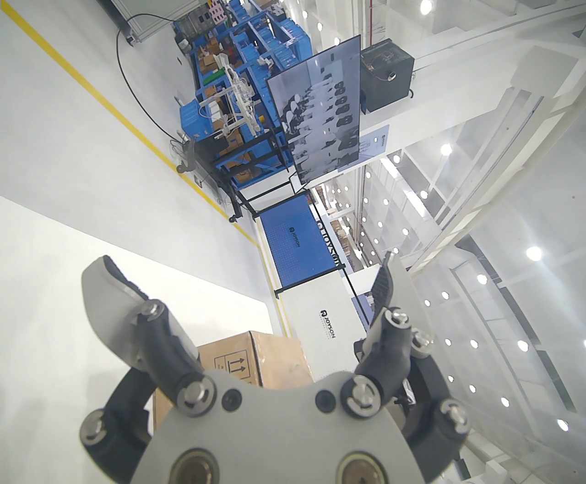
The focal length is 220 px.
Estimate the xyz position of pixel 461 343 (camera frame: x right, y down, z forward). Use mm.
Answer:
(4842, 2588, 5574)

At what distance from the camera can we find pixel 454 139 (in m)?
3.87

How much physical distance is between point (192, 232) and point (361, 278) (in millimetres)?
4559

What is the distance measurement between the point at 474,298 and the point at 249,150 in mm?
6114

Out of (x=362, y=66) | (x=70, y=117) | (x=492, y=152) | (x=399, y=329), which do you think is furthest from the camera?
(x=492, y=152)

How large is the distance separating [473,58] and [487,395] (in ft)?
23.63

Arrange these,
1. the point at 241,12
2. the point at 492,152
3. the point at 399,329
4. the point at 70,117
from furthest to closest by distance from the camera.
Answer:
1. the point at 241,12
2. the point at 492,152
3. the point at 70,117
4. the point at 399,329

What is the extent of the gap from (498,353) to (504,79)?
214.68 inches

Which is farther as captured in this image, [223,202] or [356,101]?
[223,202]

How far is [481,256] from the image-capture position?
4.68 meters

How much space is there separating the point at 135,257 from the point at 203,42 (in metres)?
5.49

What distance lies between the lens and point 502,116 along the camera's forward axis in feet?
10.66

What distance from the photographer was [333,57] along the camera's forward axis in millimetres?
1670

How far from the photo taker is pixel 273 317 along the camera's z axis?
2913mm

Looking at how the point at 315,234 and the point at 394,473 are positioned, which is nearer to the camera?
the point at 394,473

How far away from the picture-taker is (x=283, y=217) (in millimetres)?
3889

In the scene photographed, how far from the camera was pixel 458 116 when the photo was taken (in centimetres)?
325.8

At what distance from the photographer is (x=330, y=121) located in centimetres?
217.3

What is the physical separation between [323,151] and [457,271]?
522.4cm

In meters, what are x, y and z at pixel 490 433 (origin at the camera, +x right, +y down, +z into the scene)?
(5.281, 4.721, 4.829)

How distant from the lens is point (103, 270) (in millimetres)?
81

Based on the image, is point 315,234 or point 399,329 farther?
point 315,234

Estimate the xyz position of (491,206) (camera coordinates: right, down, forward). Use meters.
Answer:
(4.268, -0.798, 4.204)
